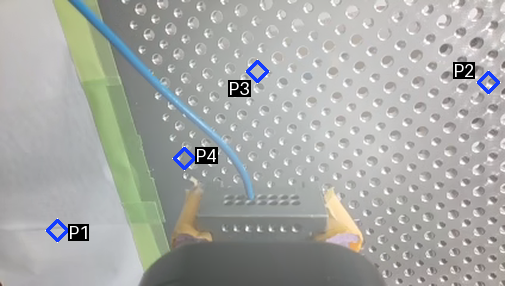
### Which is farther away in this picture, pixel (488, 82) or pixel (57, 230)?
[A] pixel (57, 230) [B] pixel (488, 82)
A

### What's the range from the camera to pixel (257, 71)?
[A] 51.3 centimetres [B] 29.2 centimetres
B

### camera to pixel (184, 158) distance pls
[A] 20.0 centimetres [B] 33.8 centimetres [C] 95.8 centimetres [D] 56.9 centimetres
B

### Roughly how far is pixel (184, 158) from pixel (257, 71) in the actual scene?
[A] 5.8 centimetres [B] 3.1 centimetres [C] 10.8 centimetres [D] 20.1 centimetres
C

